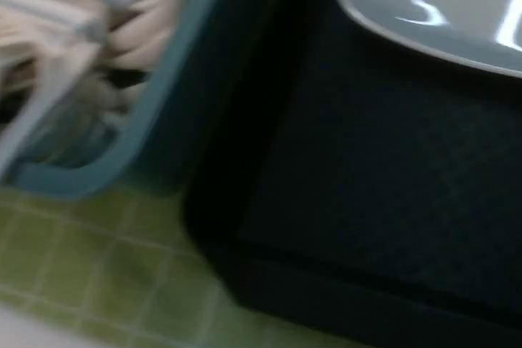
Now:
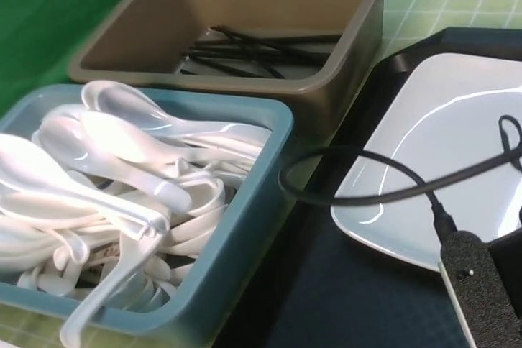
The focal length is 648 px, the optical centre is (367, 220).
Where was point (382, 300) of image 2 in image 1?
[408, 122]
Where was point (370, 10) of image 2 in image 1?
out of view
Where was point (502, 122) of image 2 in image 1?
out of view
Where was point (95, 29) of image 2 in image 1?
out of view
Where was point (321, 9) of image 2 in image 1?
out of view
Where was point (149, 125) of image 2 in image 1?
out of view
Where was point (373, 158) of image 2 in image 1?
out of view
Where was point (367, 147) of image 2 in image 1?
out of view
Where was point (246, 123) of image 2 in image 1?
out of view
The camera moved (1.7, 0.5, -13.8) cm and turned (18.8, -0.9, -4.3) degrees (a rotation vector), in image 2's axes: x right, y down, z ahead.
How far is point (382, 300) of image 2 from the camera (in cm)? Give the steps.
Match in image 1: (408, 122)
Lens distortion: small
With the camera's turn undone = (408, 122) rotated by (-18.8, 0.9, 4.3) degrees = (418, 340)
Parallax in y = 340 - 300 = 40 px
Pixels from centre = 340 - 220 = 120 px
Depth = (focal length * move down - pixels from centre * move ahead) / parallax = (648 * 0.5 - 120 * (-13.8)) / 40 = (324 - (-1656)) / 40 = 1980 / 40 = 49.5 cm
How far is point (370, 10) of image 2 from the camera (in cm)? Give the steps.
Match in image 1: out of view, so can't triangulate
Depth by eye ≈ 61.5 cm
